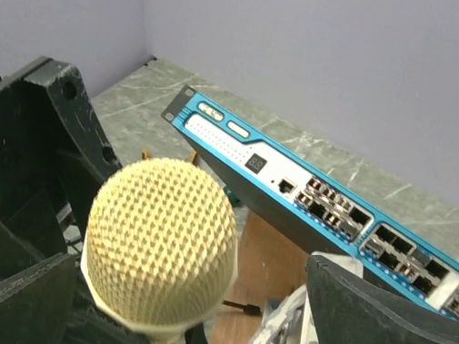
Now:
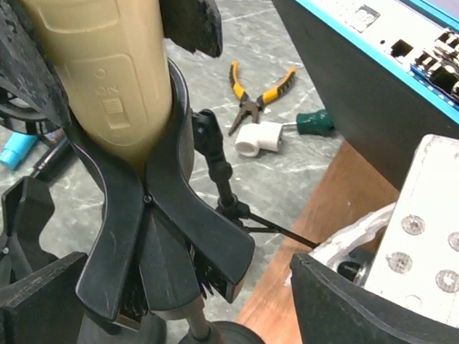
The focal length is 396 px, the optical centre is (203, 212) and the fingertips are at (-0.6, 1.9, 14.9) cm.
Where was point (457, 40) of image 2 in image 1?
[319, 184]
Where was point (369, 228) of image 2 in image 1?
[288, 312]
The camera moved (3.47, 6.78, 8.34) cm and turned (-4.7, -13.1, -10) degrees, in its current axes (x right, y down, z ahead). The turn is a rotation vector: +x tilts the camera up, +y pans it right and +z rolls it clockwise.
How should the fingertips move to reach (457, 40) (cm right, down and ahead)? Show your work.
Match in image 1: (319, 184)
Lens distortion: small
With the camera's turn undone = (319, 184) rotated by (4.7, 13.1, 10) degrees = (434, 178)
Disparity in y = 178 − 40 = 138 px
Pixels from centre = 178 − 212 = -34 px
Depth = (focal length × move down − pixels from centre × move ahead) ÷ disparity = (396 × 6.78 − (-34) × 8.34) ÷ 138 = (2684.88 − (-283.56)) ÷ 138 = 2968.44 ÷ 138 = 21.5 cm
Right of the camera ≈ 14.0 cm
Down from the camera ≈ -9.4 cm
From the fingertips = (right, down, depth) − fingertips = (14.0, -9.4, 21.5) − (-0.6, 1.9, 14.9) = (14.6, -11.3, 6.6) cm
Between the fingers? no
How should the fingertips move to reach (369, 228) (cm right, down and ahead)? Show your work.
Match in image 1: (288, 312)
Lens distortion: small
With the camera's turn undone = (288, 312) rotated by (4.7, 13.1, 10) degrees = (369, 306)
Disparity in y = 306 − 228 = 78 px
Pixels from centre = 306 − 212 = 94 px
Depth = (focal length × move down − pixels from centre × move ahead) ÷ disparity = (396 × 6.78 − 94 × 8.34) ÷ 78 = (2684.88 − 783.96) ÷ 78 = 1900.92 ÷ 78 = 24.4 cm
Right of the camera = (x − centre x) × depth ÷ focal length = (369 − 203) × 24.4 ÷ 396 = 10.2 cm
Down from the camera = (y − centre y) × depth ÷ focal length = (228 − 212) × 24.4 ÷ 396 = 1.0 cm
From the fingertips = (right, down, depth) − fingertips = (10.2, 1.0, 24.4) − (-0.6, 1.9, 14.9) = (10.8, -0.9, 9.5) cm
Between the fingers? no
